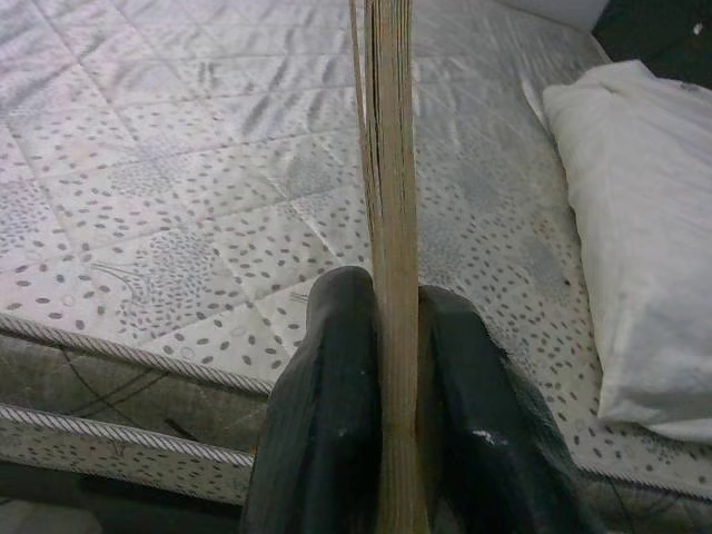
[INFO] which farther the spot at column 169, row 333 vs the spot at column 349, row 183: spot at column 349, row 183
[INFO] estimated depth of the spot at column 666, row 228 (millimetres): 449
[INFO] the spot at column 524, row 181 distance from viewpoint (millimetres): 675
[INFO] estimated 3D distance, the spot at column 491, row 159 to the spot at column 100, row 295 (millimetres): 555
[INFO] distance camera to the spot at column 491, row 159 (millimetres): 687
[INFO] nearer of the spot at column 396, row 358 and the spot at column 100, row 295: spot at column 396, row 358
